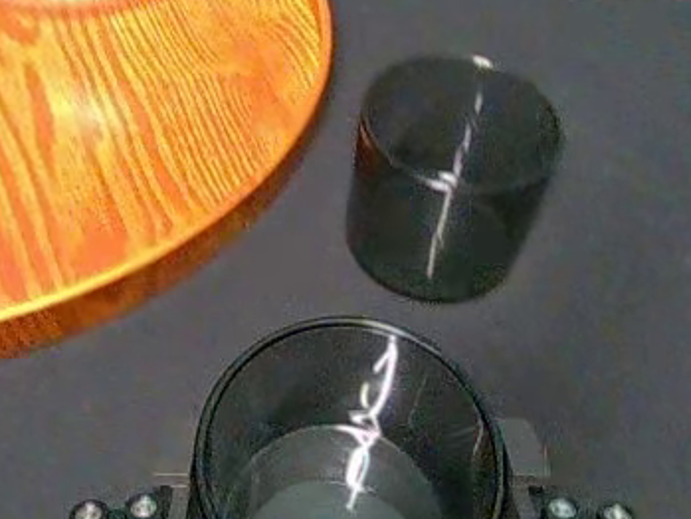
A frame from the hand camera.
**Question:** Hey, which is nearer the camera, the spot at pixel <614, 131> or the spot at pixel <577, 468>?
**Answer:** The spot at pixel <577, 468>.

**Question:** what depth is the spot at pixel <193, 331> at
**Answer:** Approx. 10.1 in.

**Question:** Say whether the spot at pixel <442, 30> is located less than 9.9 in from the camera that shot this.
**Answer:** No.

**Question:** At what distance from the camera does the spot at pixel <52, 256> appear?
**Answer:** Approx. 10.5 in.

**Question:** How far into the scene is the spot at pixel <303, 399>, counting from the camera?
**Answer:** Approx. 7.8 in.

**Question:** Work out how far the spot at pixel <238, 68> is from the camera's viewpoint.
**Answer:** Approx. 13.2 in.

